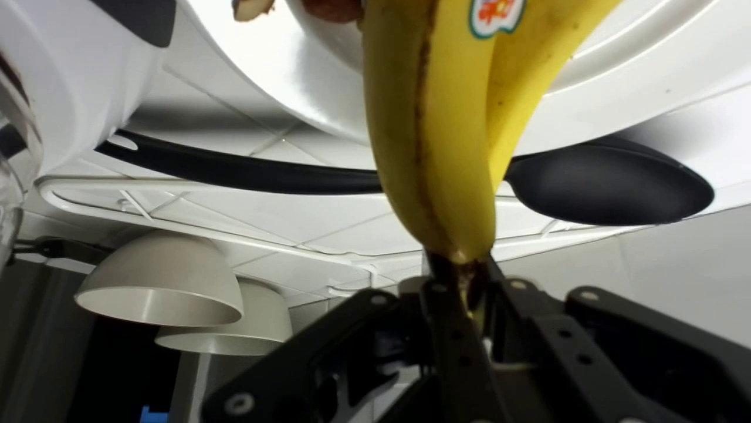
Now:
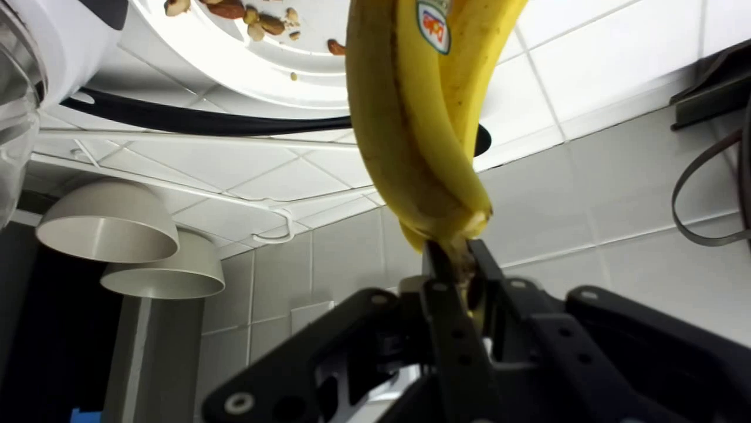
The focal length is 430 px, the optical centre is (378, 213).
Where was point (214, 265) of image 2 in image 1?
[280, 319]
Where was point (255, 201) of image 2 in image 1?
[336, 255]
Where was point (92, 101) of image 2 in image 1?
[135, 147]
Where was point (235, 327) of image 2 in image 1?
hidden
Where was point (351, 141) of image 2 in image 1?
hidden
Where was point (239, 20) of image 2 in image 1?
[352, 24]
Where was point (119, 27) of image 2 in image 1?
[164, 42]
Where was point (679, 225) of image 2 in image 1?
out of view
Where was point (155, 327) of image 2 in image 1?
[215, 378]
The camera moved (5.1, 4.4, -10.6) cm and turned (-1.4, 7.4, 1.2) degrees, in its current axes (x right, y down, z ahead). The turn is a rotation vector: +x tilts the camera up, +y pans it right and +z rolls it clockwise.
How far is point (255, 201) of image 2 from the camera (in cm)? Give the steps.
In image 1: (336, 255)
Lens distortion: small
Without the rotation = (336, 255) rotated by (1.4, -7.4, -1.2) degrees = (280, 247)
Shift in y = 247 - 201 = 46 px
Pixels from centre = 247 - 213 = 34 px
Depth = (focal length * move down - pixels from centre * move ahead) / shift = (430 * 4.4 - 34 * (-10.6)) / 46 = (1892 - (-360.4)) / 46 = 2252.4 / 46 = 49.0 cm
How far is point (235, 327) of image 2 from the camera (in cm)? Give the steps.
In image 1: hidden, so can't triangulate
Depth: about 62.0 cm
